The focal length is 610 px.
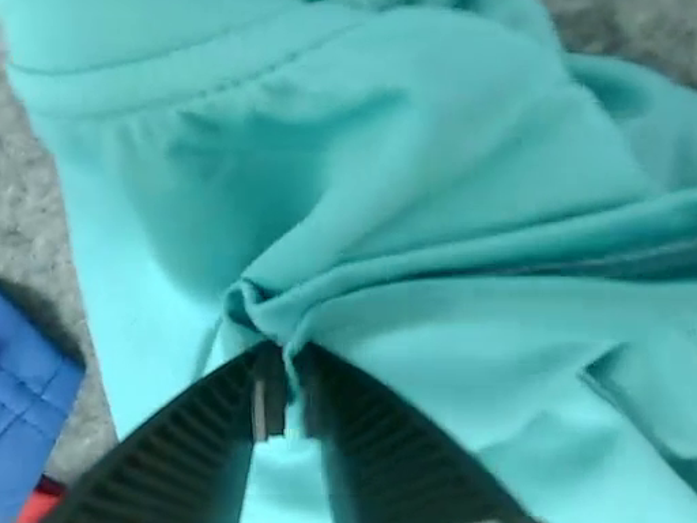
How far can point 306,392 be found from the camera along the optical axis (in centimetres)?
12.3

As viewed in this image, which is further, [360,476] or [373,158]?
[373,158]

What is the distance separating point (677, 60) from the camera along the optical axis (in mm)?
131

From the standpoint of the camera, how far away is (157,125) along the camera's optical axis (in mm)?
118

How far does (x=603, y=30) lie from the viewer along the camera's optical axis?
0.128m

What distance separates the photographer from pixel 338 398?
11.4 cm

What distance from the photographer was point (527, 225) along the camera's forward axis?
125 mm

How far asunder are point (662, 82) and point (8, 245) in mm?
148

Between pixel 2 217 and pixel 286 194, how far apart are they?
7.0 cm

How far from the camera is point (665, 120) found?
0.404 ft

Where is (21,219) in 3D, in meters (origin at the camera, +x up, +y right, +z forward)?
(0.010, -0.077, 0.141)

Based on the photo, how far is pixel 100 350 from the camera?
0.143m

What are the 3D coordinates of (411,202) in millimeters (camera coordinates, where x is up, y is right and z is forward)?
(12, 13, 123)

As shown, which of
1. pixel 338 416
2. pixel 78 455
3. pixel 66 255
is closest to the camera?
pixel 338 416

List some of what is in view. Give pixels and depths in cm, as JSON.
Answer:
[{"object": "teal shirt", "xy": [430, 200], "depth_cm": 12.4}]

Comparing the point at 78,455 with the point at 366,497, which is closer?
the point at 366,497

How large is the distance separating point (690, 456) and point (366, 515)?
0.298 ft
